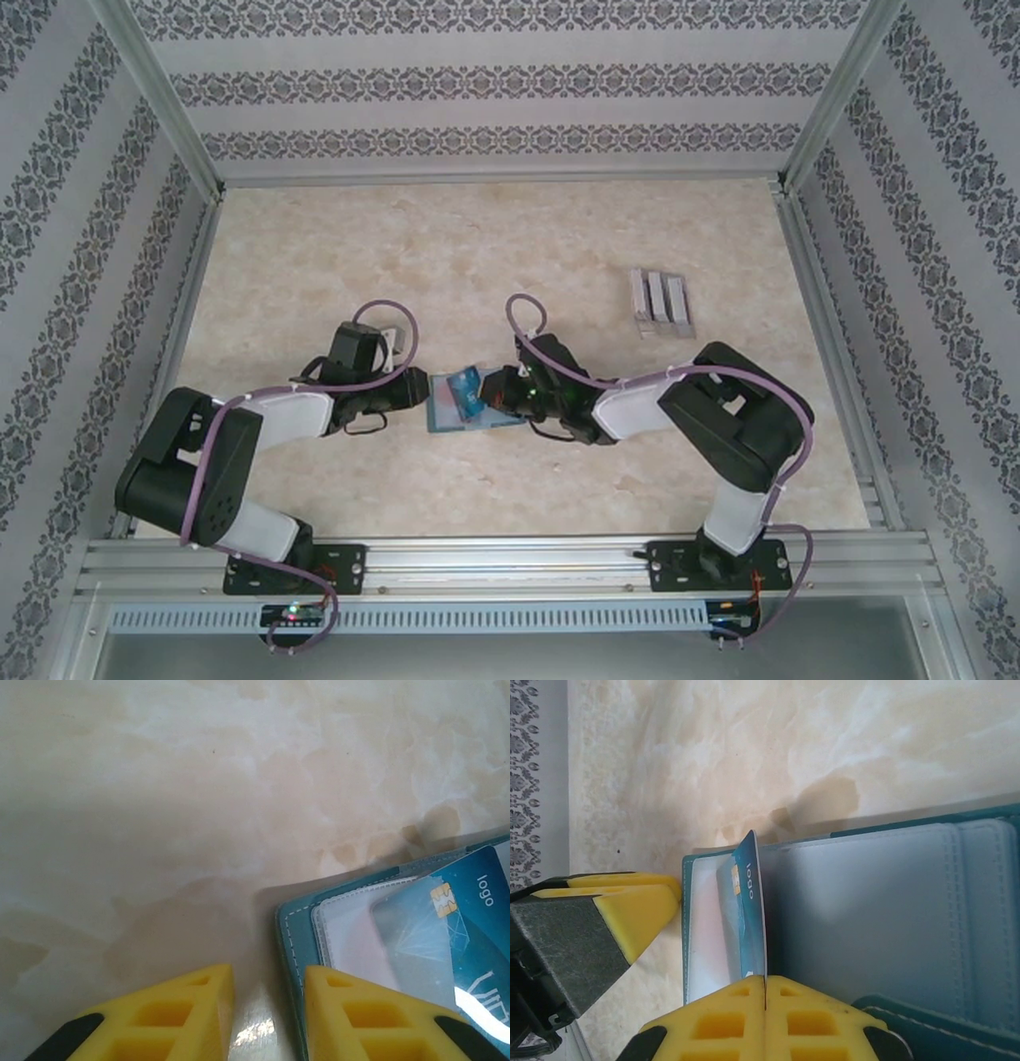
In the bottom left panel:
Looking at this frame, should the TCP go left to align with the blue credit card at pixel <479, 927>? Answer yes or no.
no
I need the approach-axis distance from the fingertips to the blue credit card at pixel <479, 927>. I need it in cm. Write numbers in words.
three centimetres
